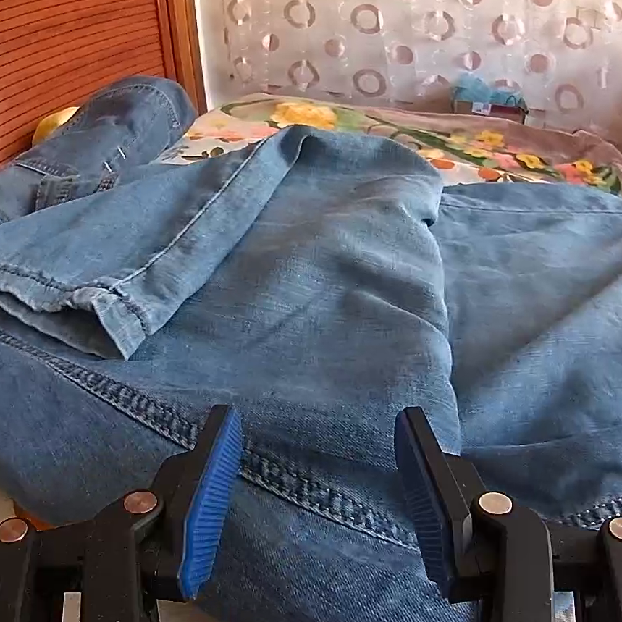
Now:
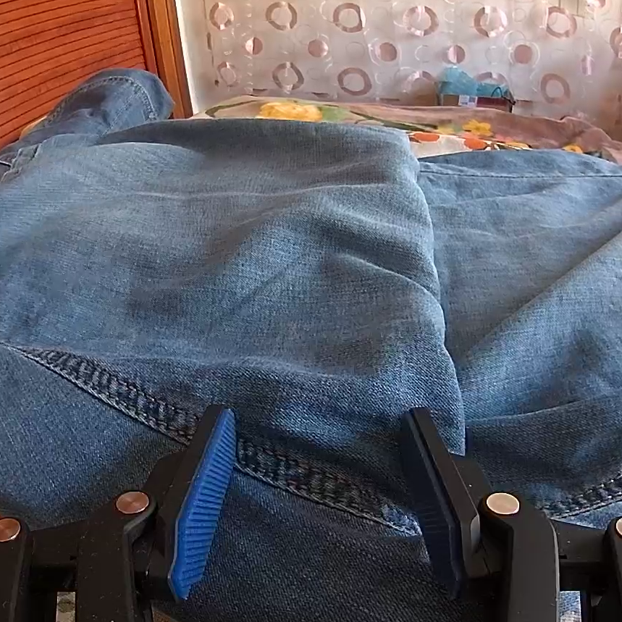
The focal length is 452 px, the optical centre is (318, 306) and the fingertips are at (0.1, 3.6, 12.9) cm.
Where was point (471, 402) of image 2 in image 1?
[471, 431]
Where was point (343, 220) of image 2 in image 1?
[363, 259]
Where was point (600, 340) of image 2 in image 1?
[589, 381]
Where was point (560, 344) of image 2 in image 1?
[554, 382]
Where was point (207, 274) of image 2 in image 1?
[236, 303]
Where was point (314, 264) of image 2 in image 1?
[335, 300]
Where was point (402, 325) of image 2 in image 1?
[414, 359]
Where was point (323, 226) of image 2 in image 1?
[344, 264]
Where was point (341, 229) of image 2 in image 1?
[360, 267]
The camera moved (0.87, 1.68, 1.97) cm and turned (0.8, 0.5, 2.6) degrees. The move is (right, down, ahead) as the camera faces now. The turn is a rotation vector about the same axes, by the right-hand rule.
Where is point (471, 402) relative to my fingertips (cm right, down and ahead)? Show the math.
Match in image 1: (471, 431)
Lens distortion: too large to triangulate
Depth by eye: about 14.1 cm
Right of the camera: about 5.1 cm
Down from the camera: about 3.2 cm
Offset = (right, down, depth) - fingertips = (5.1, 3.2, 14.1) - (0.1, 3.6, 12.9) = (5.0, -0.4, 1.2) cm
Between the fingers? maybe
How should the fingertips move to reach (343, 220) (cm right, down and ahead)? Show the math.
Match in image 1: (363, 259)
Lens distortion: small
Without the rotation = (363, 259) rotated by (-0.8, -0.5, -2.6) degrees = (357, 264)
Disparity in y = 264 - 220 = 44 px
Pixels from centre = 264 - 306 = -42 px
Depth = (focal length * move down - pixels from centre * move ahead) / disparity = (452 * 1.68 - (-42) * 1.97) / 44 = (759.36 - (-82.74)) / 44 = 842.1 / 44 = 19.1 cm
Right of the camera = (x - centre x) * depth / focal length = (343 - 318) * 19.1 / 452 = 1.1 cm
Down from the camera = (y - centre y) * depth / focal length = (220 - 306) * 19.1 / 452 = -3.6 cm
Offset = (right, down, depth) - fingertips = (1.1, -3.6, 19.1) - (0.1, 3.6, 12.9) = (1.0, -7.2, 6.2) cm
Between the fingers? no
